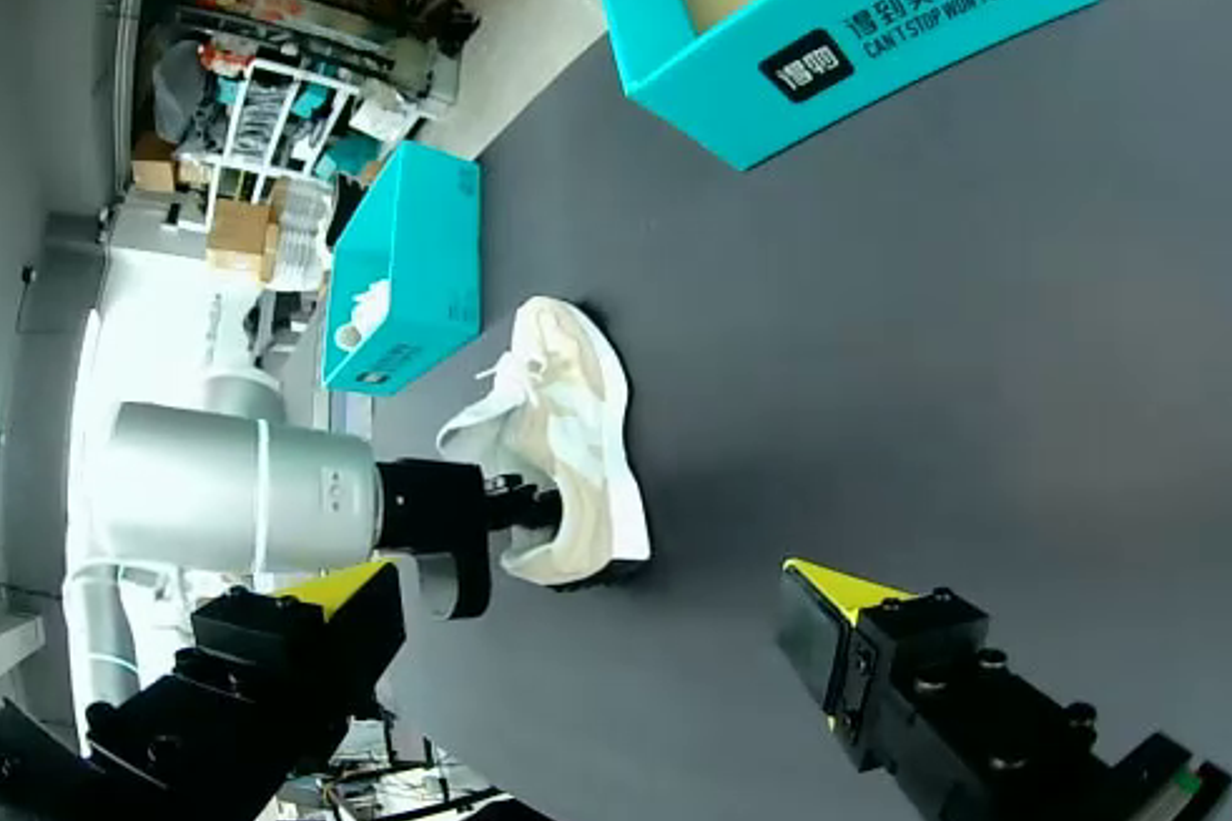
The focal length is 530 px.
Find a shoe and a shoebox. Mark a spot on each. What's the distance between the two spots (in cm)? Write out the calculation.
Shoe: at (548, 423), depth ≈ 43.9 cm
Shoebox: at (410, 237), depth ≈ 67.2 cm
Gap in the image plane ≈ 31.2 cm
Depth gap = 67.2 − 43.9 = 23.3 cm
Distance = √(gap in the image plane² + depth gap²) = √(31.2² + 23.3²) = 38.9 cm
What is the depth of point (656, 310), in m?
0.477
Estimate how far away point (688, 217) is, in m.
0.459
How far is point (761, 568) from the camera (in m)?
0.363
